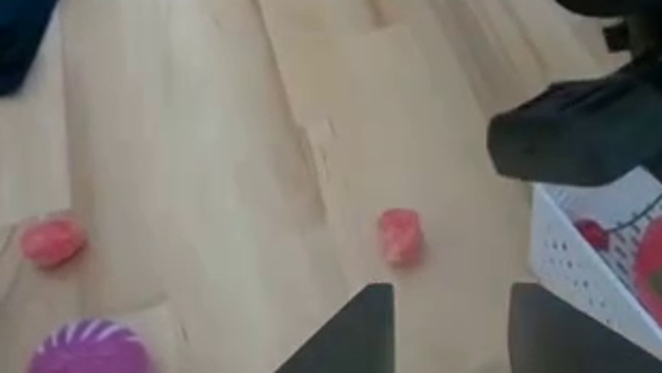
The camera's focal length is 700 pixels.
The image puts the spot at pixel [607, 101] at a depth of 19.9 centimeters.
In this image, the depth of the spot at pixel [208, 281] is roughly 38.4 centimeters.
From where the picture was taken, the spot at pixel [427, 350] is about 34.7 centimeters away.
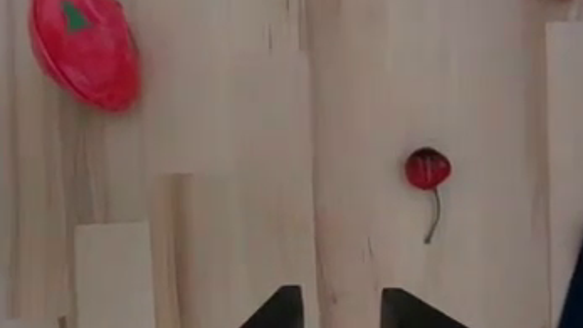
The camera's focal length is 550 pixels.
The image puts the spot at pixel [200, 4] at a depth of 31.3 centimeters.
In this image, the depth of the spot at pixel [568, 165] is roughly 32.0 centimeters.
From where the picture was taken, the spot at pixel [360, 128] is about 31.4 centimeters away.
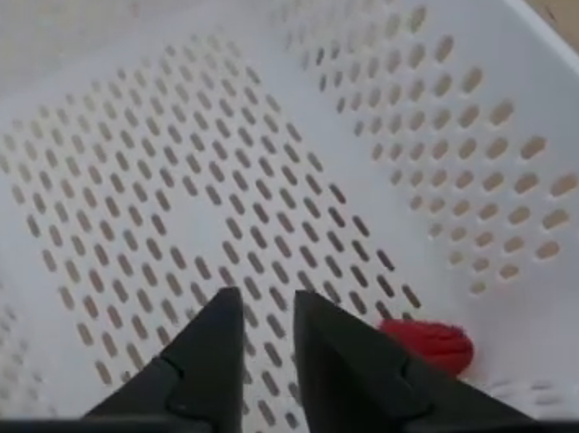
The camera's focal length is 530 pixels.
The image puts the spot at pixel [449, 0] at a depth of 13.9 centimeters.
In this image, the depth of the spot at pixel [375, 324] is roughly 17.5 centimeters.
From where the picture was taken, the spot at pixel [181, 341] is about 7.9 centimeters away.
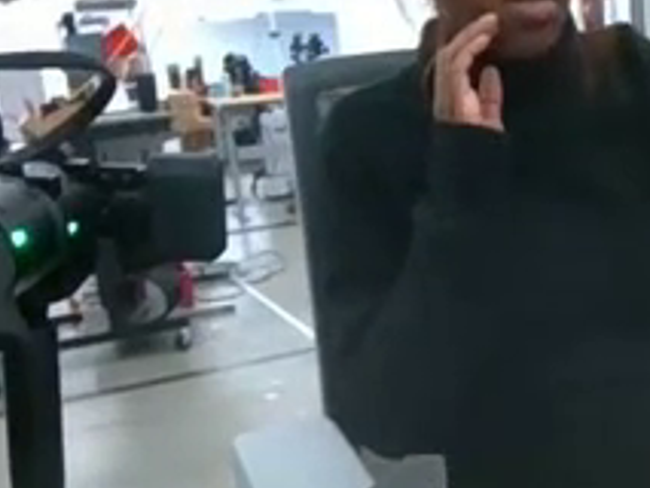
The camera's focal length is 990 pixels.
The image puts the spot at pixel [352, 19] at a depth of 431.0 centimeters.
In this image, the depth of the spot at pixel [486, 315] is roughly 65.3 centimeters.
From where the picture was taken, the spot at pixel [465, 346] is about 65.3 centimeters away.
